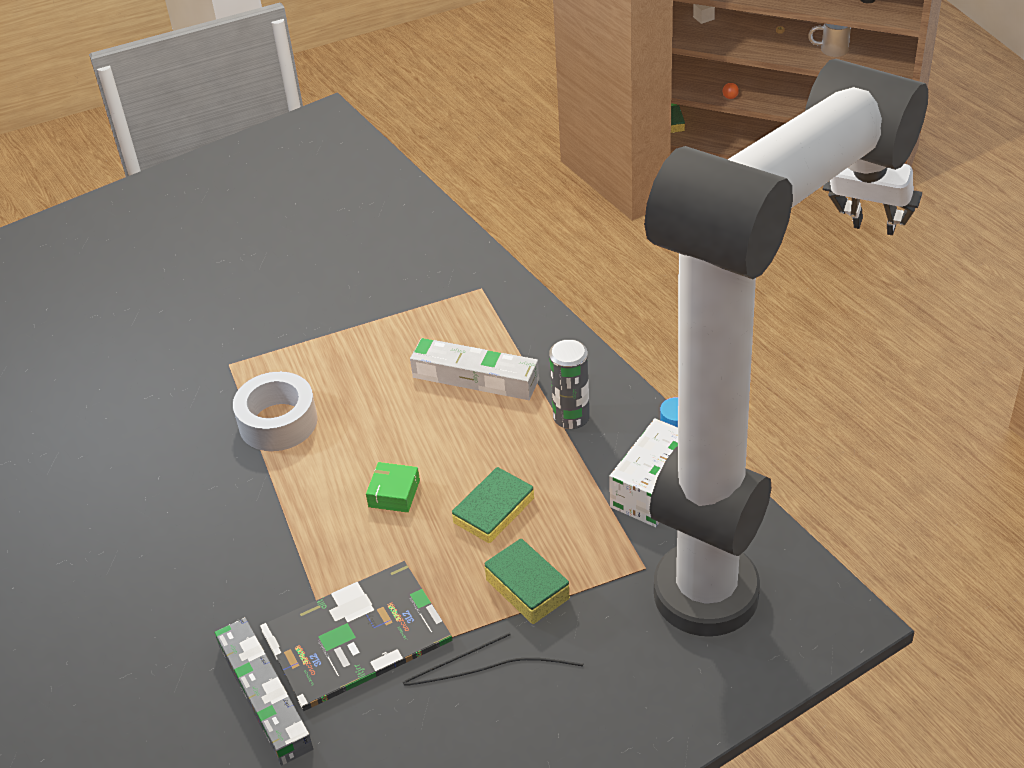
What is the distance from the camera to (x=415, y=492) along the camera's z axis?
208.1 cm

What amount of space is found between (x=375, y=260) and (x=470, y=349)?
320 mm

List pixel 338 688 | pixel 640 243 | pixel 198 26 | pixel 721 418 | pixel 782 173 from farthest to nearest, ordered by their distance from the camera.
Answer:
pixel 640 243 > pixel 198 26 > pixel 338 688 > pixel 721 418 > pixel 782 173

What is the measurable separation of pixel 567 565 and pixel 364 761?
0.38 metres

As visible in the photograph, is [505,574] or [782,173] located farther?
[505,574]

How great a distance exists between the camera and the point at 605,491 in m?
2.07

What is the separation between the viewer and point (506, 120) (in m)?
4.32

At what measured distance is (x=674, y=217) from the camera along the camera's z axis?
4.753 feet

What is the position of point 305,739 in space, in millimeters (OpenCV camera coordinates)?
(-246, 423, 1780)

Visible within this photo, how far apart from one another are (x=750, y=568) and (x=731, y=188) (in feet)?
2.14

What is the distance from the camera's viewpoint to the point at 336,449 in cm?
215.2

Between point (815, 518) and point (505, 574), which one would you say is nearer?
point (505, 574)

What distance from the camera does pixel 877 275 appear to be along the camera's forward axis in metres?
3.74

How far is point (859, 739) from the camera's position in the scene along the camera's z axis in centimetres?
280.9

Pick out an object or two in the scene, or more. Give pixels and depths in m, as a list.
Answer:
- sponge [493,504]: 2.026 m

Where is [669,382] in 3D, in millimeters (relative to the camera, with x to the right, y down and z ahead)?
(371, -4, 3516)

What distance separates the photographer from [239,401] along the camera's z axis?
2166 mm

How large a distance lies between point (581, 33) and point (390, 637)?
2236mm
